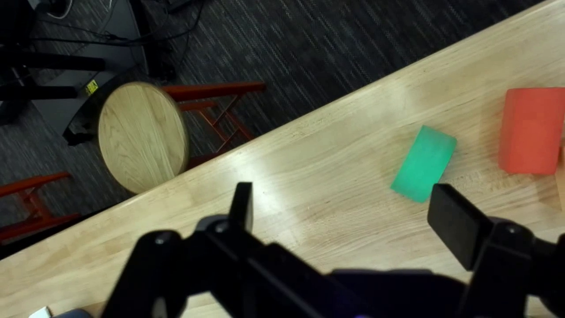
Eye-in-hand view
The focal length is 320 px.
If the fingers spread to 70 millimetres, is the green half-round block at (423, 163) too wide for them?
No.
Measured against the green half-round block at (423, 163), does the red block at (531, 130) sit left or right in the frame?
Right.
